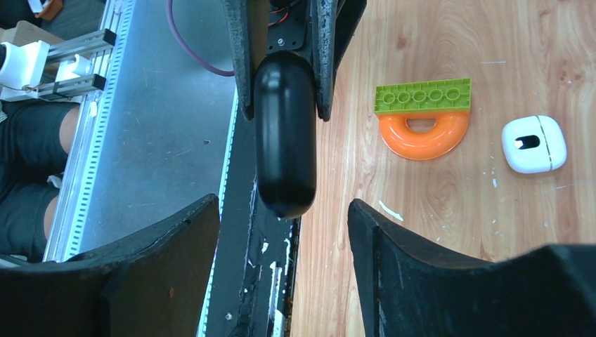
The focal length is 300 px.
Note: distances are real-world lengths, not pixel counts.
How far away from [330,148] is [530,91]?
219 millimetres

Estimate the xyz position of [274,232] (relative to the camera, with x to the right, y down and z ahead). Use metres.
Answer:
(-0.027, 0.087, 0.403)

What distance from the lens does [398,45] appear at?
377 mm

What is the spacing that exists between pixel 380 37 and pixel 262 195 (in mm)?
353

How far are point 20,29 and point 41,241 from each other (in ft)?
6.71

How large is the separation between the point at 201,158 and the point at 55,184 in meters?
0.53

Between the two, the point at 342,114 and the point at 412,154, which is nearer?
the point at 412,154

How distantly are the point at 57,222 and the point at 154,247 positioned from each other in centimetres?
73.7

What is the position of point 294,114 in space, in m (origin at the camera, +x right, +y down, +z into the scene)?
(0.000, -0.018, 0.107)

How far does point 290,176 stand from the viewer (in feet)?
0.35

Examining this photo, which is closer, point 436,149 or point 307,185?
point 307,185

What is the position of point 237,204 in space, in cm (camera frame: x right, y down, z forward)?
(-8.3, 5.5, 43.6)

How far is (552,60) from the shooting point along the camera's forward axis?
11.82 inches

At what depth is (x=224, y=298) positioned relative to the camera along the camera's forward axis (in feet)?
1.35

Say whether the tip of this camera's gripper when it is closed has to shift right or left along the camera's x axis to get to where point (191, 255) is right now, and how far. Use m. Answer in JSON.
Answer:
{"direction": "left", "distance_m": 0.031}

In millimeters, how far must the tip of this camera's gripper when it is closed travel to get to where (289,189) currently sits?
42

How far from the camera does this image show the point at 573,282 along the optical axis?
33mm

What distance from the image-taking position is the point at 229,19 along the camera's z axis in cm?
11.1

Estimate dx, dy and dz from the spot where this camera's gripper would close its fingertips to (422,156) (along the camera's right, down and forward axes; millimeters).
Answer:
(145, -29, 179)

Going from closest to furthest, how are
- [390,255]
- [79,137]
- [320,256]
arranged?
[390,255] < [320,256] < [79,137]

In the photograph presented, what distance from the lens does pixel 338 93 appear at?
0.40 m

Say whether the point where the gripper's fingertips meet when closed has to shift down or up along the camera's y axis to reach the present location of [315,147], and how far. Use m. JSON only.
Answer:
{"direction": "up", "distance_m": 0.025}

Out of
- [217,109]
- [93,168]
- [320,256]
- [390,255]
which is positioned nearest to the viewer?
[390,255]

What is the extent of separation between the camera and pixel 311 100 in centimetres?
11.2

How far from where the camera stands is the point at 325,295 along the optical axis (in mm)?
355

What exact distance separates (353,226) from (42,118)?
3.006 ft

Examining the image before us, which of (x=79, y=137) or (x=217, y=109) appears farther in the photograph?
(x=79, y=137)
